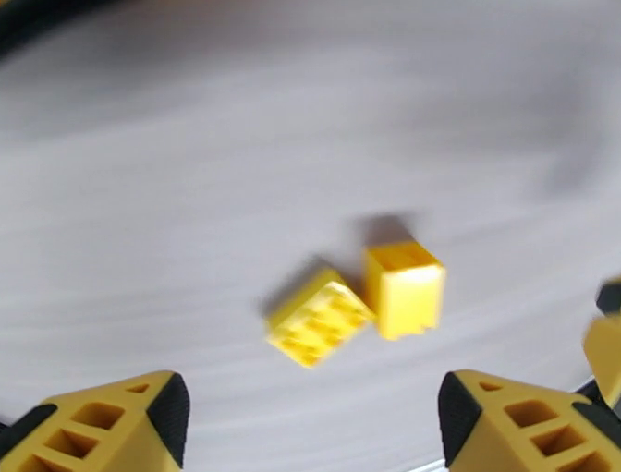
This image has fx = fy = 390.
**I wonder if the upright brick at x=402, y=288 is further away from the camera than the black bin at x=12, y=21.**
Yes.

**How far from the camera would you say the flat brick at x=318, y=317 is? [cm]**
19.3

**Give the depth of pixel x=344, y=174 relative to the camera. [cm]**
18.9

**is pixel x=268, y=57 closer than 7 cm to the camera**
No.

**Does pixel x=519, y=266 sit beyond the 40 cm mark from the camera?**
No.

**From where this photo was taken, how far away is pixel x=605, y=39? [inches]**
7.8

